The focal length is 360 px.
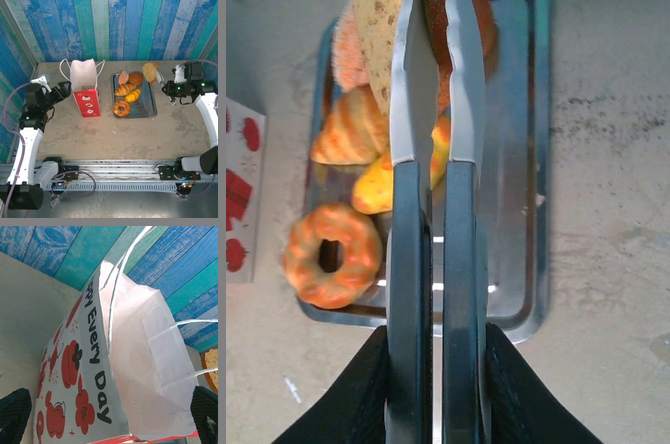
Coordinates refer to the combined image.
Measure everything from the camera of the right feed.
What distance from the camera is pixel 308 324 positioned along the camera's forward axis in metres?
0.384

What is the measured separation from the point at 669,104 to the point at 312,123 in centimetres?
35.7

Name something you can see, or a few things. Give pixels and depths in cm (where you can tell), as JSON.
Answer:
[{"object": "ring donut", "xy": [333, 256]}, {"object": "grey metal tray", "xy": [515, 185], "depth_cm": 33.0}]

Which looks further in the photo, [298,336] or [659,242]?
[298,336]

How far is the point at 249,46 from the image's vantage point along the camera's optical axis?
477 mm

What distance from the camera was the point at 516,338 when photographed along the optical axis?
1.016 feet

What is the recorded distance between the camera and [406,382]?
7.9 centimetres

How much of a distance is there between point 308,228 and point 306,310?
0.287 ft

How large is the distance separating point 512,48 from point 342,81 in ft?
0.580

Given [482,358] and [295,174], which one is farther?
[295,174]

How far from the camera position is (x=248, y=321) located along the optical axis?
412 millimetres

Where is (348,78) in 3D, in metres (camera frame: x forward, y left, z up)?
(0.370, 0.104, 0.148)

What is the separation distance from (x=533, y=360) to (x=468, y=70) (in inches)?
10.42

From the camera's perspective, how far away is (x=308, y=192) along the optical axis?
399mm

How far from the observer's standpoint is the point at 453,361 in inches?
3.15

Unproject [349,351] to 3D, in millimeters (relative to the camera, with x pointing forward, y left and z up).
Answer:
(363, 100, -132)

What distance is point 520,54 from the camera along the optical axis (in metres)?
0.345

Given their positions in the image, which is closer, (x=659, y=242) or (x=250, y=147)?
(x=659, y=242)
